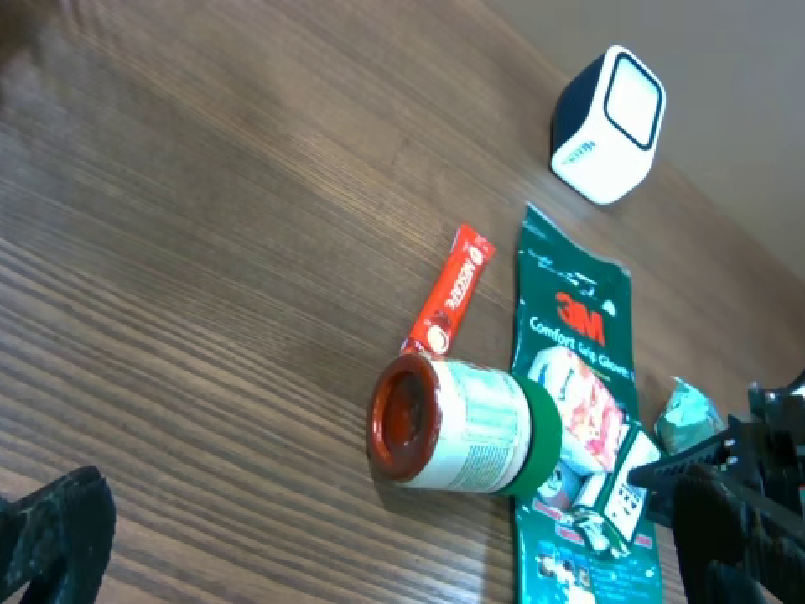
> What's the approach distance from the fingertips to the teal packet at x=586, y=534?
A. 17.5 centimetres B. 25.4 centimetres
A
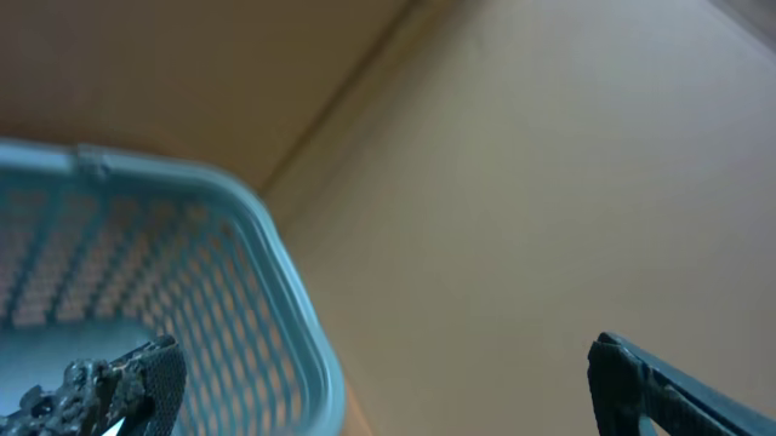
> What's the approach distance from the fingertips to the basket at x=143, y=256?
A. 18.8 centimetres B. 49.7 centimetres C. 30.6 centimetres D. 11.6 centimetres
C
